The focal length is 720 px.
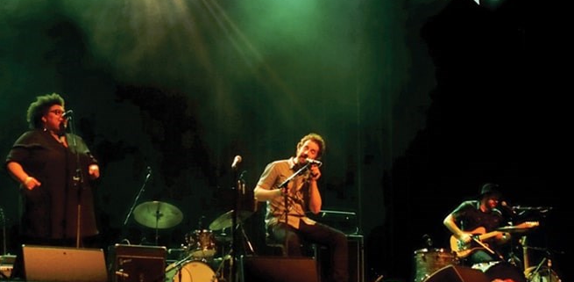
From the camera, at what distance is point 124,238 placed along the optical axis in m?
9.27

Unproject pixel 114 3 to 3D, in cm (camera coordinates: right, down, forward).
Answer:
(-231, -184, 966)

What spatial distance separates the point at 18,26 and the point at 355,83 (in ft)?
15.5

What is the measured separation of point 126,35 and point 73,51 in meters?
0.74

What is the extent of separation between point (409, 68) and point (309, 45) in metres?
1.69

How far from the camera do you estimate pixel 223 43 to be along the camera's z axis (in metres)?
10.1

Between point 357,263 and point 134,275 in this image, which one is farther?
point 357,263

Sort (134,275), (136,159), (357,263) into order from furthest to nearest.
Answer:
(136,159)
(357,263)
(134,275)

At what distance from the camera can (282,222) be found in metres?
7.23

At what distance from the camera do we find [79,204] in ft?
20.3

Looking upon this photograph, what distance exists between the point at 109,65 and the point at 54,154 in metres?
3.51

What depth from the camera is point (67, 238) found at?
606cm

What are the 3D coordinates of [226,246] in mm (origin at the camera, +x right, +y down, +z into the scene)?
(-740, 1287, 8796)

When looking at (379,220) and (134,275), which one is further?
(379,220)

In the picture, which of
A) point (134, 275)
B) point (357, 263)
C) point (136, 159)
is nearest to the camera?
point (134, 275)

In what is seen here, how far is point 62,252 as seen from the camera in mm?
5328

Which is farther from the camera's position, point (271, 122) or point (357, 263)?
point (271, 122)

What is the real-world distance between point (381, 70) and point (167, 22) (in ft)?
10.8

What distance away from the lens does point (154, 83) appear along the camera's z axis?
9.77 metres

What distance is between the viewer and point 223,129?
9952 mm

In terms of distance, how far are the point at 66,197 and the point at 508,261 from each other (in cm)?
588

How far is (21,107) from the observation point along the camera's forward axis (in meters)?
9.11

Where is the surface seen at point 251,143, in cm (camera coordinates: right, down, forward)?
(-49, 4, 1003)
